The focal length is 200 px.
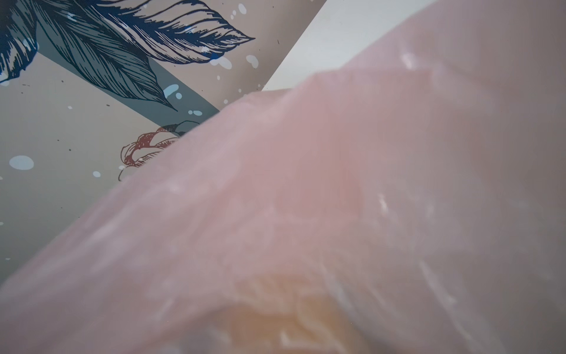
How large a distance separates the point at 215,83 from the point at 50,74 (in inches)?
8.66

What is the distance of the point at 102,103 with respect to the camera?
310 millimetres

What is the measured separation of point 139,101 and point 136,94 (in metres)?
0.010

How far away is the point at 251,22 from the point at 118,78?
0.776 feet

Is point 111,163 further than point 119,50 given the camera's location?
Yes

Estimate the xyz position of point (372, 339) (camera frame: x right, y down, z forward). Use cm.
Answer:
(2.7, 4.7, 6.0)

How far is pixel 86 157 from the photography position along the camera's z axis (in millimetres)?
333

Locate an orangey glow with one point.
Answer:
[276, 324]

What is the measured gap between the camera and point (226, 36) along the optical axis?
351mm

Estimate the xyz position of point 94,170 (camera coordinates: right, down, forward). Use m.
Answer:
(-0.328, -0.006, 0.345)

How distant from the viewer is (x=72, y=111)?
29.8 centimetres

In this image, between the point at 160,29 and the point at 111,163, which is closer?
the point at 160,29

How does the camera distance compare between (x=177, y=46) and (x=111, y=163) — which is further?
(x=111, y=163)

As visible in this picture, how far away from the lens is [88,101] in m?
0.302

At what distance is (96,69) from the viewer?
290 mm

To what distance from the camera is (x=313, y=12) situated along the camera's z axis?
406 mm

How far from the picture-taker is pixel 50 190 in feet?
1.081

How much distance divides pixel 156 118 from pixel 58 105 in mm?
120
